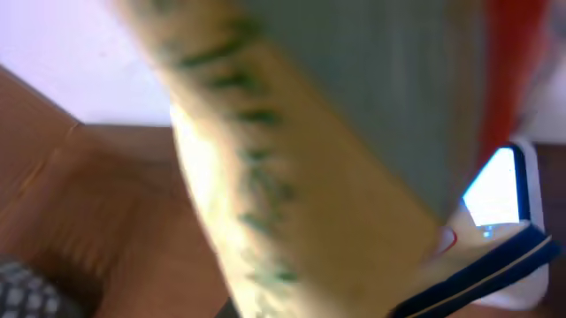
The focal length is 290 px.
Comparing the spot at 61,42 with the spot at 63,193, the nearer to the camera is the spot at 61,42.
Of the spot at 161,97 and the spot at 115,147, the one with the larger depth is the spot at 115,147.
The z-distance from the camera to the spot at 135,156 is 53 cm.
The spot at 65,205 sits 53 cm from the camera.
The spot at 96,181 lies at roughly 53 cm from the camera.
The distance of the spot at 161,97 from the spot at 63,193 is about 29 cm.
